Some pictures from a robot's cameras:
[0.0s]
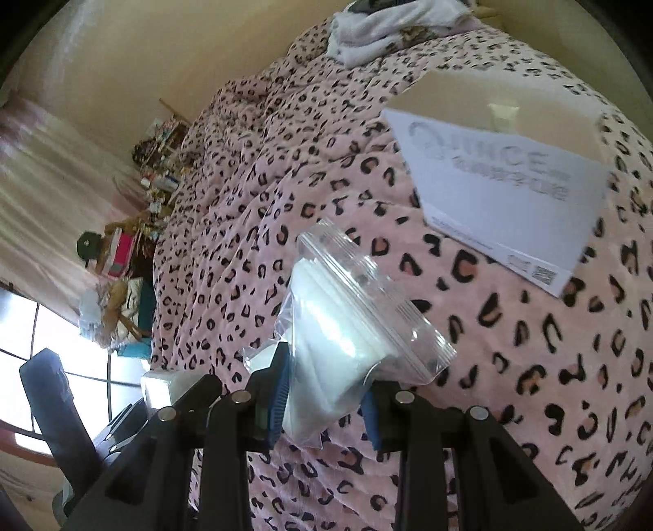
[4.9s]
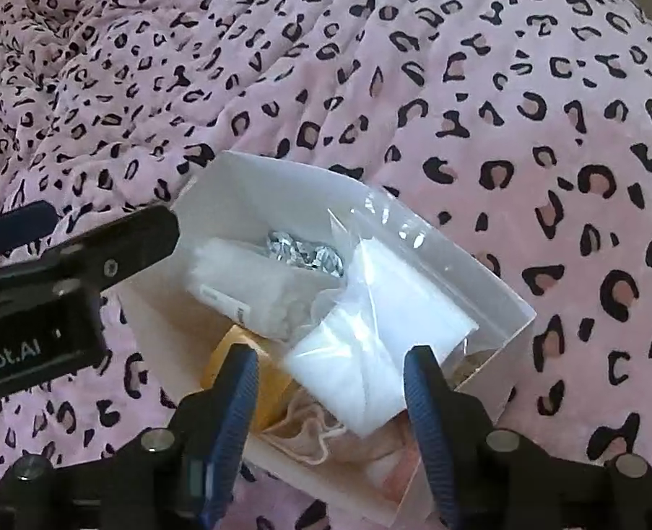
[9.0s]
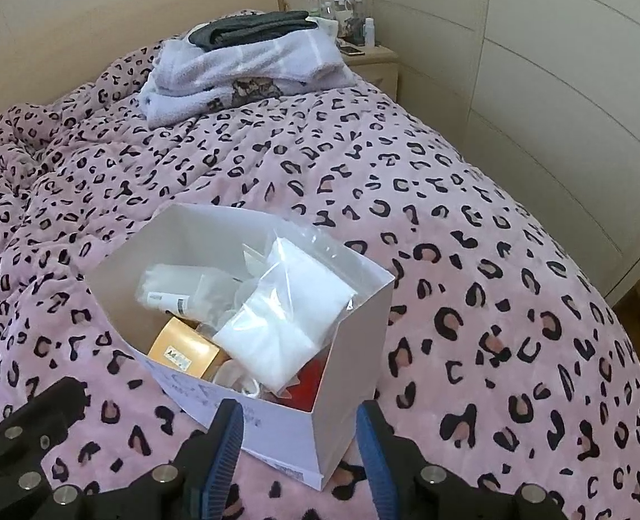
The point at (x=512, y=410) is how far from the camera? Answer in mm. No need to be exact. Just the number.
296
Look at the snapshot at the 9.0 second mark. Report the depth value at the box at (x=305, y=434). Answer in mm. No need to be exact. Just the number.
159
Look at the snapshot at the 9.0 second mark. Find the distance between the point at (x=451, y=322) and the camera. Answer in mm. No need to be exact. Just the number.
358
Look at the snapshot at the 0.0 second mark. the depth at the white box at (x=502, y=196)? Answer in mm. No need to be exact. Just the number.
149
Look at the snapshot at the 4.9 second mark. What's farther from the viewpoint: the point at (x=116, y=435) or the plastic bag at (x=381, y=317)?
point at (x=116, y=435)
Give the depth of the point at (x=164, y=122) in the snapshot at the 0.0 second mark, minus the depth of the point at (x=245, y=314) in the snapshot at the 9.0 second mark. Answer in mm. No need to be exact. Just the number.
1035
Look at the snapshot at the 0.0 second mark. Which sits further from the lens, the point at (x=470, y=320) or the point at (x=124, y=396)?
point at (x=124, y=396)
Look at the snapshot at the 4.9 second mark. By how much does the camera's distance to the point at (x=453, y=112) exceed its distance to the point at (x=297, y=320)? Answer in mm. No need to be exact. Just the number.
177
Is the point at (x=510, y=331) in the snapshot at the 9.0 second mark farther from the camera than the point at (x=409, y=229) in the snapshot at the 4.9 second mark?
yep
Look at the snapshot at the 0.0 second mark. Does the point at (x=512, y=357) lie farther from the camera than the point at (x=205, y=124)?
nope
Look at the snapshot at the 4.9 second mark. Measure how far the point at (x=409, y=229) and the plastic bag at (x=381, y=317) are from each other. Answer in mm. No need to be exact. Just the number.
41
